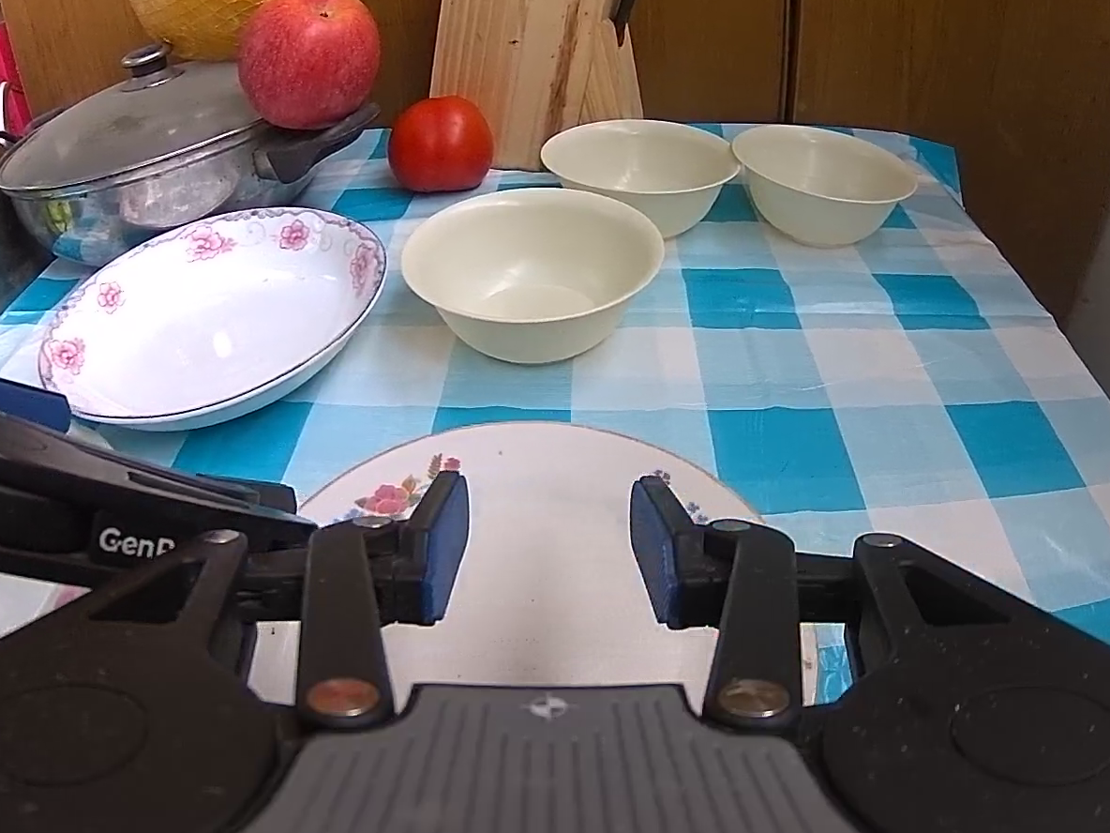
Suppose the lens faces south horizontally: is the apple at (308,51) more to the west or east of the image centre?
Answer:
East.
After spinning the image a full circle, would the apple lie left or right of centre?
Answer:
Left.
